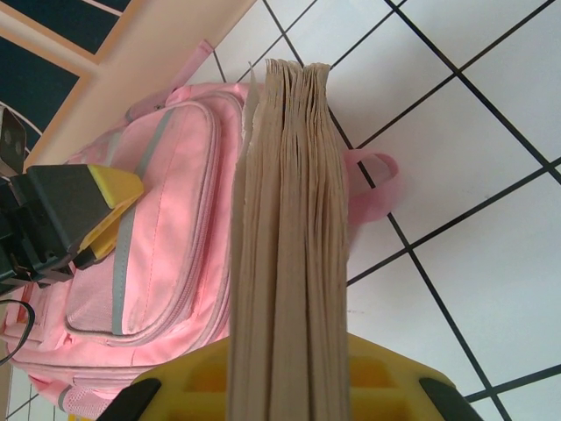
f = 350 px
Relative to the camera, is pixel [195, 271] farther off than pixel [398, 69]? no
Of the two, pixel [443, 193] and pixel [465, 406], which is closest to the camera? Pretty sure it's pixel [465, 406].
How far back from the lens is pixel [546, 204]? About 21.0 centimeters from the camera.
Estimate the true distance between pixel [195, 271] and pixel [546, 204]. Roughly 23.3 centimeters in a straight line.
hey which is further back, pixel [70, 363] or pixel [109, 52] Pixel [109, 52] is farther.
